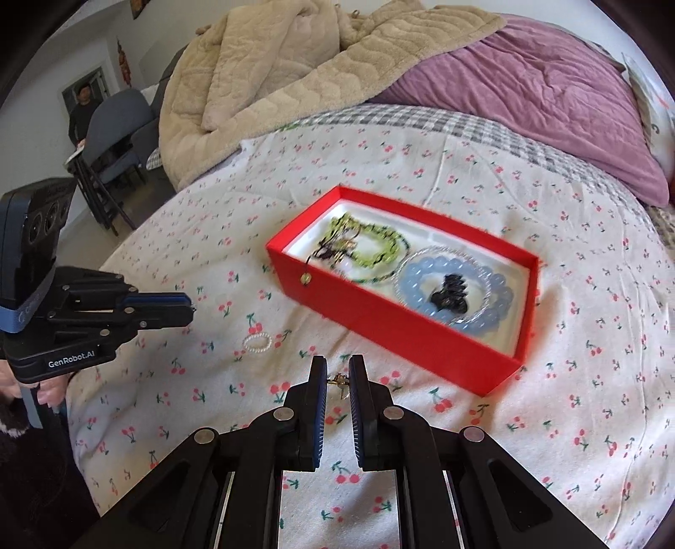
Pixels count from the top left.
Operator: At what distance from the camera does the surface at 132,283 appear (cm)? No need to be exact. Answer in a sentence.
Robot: The surface at 132,283 is at a depth of 28 centimetres.
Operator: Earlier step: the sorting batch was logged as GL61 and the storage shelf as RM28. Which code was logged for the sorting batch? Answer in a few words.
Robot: GL61
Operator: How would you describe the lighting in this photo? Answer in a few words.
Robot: Bright, fairly even indoor light
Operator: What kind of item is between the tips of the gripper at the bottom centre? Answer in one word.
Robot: Jewelry
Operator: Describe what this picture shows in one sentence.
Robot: Two black grippers are over a bed with a cherry-print sheet, where an open red box holds bracelets and a black hair clip, with rumpled bedding behind it.
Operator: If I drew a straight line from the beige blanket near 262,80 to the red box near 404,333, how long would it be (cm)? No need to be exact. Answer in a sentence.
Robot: The beige blanket near 262,80 and the red box near 404,333 are 76 centimetres apart.
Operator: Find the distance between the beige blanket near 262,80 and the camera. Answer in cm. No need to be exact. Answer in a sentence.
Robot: The z-distance from the camera to the beige blanket near 262,80 is 51 centimetres.
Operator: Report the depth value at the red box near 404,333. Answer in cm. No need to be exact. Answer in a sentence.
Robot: The red box near 404,333 has a depth from the camera of 15 centimetres.
